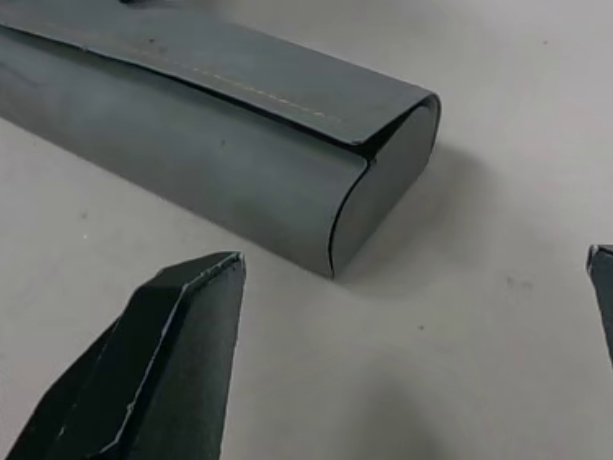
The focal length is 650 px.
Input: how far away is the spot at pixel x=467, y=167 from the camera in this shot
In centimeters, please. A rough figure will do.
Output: Depth: 18 cm.
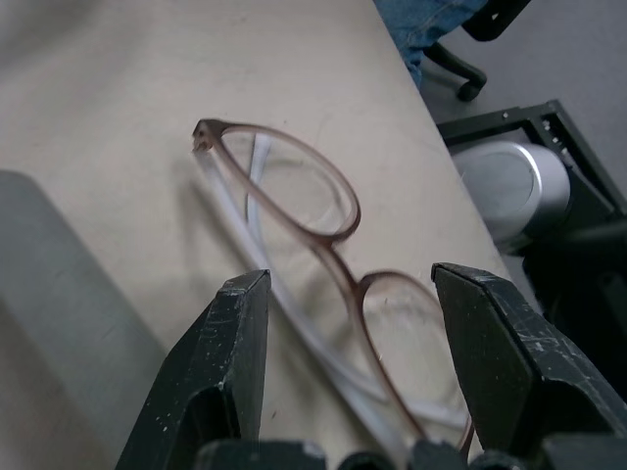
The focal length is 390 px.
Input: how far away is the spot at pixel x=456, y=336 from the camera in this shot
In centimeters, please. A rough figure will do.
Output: Depth: 10 cm.
